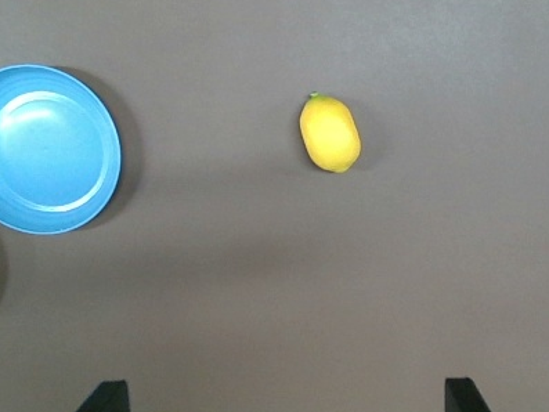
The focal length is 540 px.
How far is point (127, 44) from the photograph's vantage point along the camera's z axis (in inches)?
24.86

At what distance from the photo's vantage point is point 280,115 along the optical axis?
2.059ft

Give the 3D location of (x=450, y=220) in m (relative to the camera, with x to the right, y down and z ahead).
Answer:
(0.212, 0.018, 0.630)

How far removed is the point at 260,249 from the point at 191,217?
9.3 centimetres

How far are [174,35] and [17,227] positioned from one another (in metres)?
0.298

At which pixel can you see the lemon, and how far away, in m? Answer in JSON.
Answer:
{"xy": [329, 134], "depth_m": 0.572}

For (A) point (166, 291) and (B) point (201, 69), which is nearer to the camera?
(B) point (201, 69)

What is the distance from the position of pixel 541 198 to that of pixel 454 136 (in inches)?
5.12

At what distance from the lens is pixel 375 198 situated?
0.635m

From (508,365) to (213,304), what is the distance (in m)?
0.382

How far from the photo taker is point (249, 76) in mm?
622

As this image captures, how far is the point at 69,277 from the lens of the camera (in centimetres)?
70.5

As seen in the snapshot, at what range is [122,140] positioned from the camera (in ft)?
2.155

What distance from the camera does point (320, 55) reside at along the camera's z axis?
607 mm

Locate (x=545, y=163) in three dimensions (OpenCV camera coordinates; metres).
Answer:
(0.318, -0.049, 0.601)

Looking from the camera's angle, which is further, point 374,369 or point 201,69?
point 374,369

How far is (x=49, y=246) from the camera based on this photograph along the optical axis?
0.699m

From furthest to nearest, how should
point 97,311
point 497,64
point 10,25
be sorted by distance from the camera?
1. point 97,311
2. point 10,25
3. point 497,64
